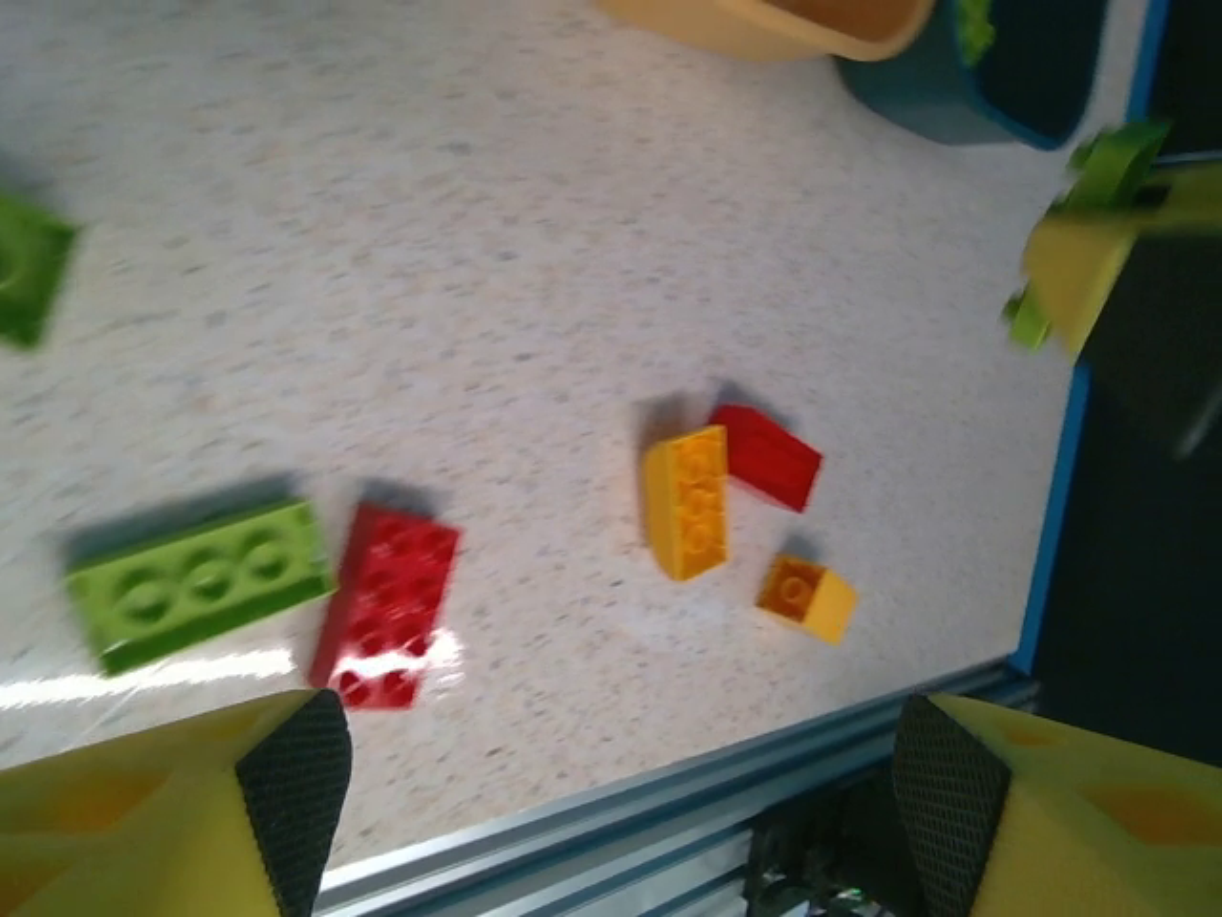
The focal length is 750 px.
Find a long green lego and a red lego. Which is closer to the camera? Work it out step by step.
Long green lego: at (172, 593), depth ~ 20.3 cm
Red lego: at (371, 658), depth ~ 23.6 cm
Compare the depths: 20.3 < 23.6
Closer to the camera: long green lego
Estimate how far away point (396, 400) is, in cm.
24.8
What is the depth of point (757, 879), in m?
0.425
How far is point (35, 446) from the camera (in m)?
0.188
